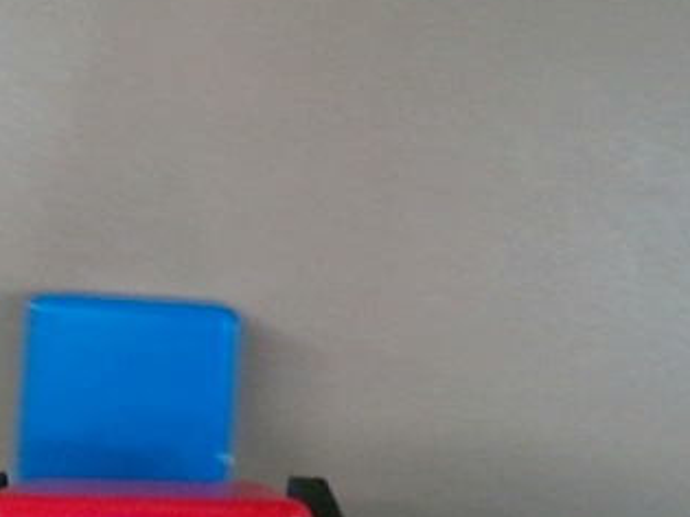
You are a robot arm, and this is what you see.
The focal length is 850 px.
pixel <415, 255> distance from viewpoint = 258 millimetres
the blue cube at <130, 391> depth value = 200 millimetres
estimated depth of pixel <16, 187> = 235 millimetres
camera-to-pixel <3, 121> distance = 234 millimetres
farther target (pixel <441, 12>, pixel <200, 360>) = Pixel <441, 12>
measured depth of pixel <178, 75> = 244 millimetres
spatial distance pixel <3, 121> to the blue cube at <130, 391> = 93 millimetres
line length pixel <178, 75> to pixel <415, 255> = 88 millimetres
